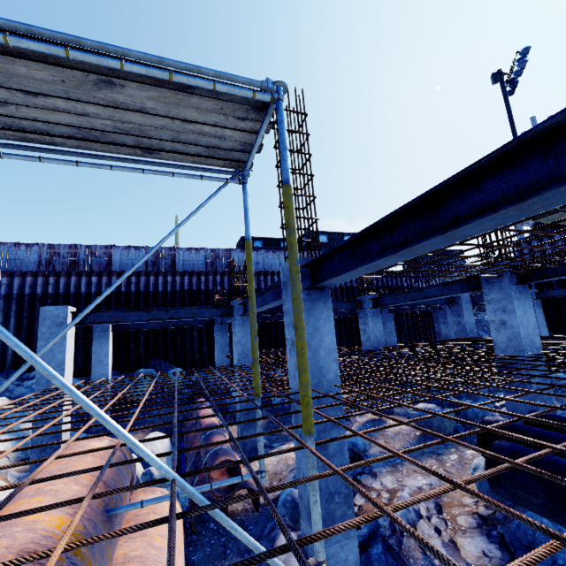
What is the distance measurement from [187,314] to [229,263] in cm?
1321

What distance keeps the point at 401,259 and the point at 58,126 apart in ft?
12.4

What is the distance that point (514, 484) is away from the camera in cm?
336

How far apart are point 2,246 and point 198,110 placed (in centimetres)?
2144

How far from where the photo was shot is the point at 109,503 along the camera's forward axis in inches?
117

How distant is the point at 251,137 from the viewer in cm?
334

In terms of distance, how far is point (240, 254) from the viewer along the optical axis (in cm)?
2214

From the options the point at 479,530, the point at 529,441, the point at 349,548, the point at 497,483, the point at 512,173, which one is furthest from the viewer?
the point at 479,530

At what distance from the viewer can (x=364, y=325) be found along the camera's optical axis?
10828 millimetres

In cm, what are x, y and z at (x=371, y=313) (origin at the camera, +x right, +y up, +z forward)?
(337, -116, 1073)

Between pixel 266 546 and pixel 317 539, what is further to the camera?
pixel 266 546

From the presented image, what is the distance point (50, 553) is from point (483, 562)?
5.22m

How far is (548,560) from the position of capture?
3.54 meters

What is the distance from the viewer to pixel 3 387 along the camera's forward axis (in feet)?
9.09

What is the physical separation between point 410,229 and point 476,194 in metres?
0.61

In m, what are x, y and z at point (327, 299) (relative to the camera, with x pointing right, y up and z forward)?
(0.71, -0.26, 4.50)

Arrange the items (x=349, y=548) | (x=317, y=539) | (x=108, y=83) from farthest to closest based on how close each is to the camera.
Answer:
(x=349, y=548) → (x=108, y=83) → (x=317, y=539)

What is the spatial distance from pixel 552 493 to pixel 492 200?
3372 millimetres

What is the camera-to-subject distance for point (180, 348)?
1719 cm

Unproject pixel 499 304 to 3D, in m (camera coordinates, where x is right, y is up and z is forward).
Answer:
(4.81, -0.48, 6.30)

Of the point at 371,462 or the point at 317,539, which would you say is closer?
the point at 317,539

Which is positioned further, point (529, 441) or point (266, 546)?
point (266, 546)

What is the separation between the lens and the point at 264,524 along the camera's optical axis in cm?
529
